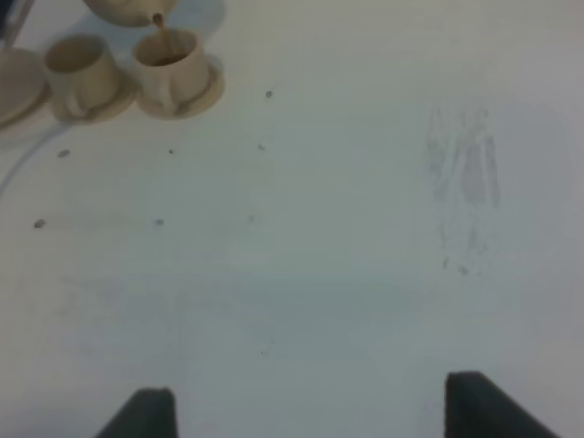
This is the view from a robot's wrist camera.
Judging by depth only, is the point at [266, 401] nearer to the viewer than the point at [35, 251]? yes
Judging by depth only, is the point at [272, 157] nearer to the viewer than the point at [230, 47]? yes
Judging by depth only, is the point at [419, 98] nearer to the viewer than the point at [505, 201]? no
